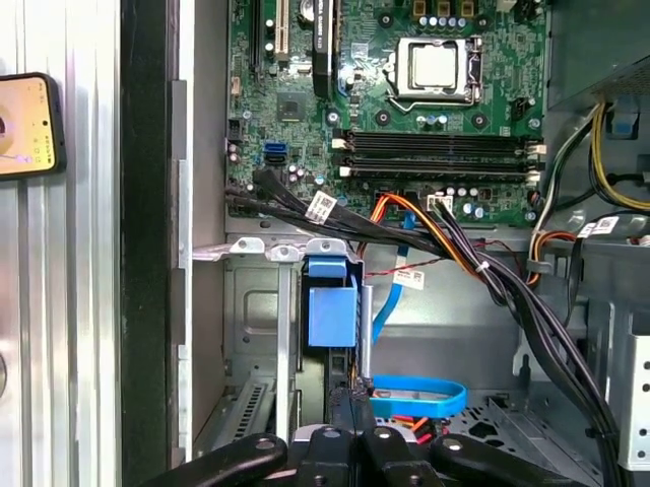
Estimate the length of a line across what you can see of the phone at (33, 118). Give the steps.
Actual span ≈ 8.1 cm
Edges: (33, 72), (33, 176)
Apparent span = 176 − 72 = 104 px
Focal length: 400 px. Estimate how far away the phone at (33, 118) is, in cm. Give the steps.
Distance from the camera = focal length × actual span ÷ apparent span = 400 × 8.1 ÷ 104 = 31.2 cm
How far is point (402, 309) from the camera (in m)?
0.337
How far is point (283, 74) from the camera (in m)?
0.308
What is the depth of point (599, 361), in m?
0.311
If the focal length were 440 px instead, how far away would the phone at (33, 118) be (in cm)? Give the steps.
Distance from the camera = focal length × actual span ÷ apparent span = 440 × 8.1 ÷ 104 = 34.3 cm
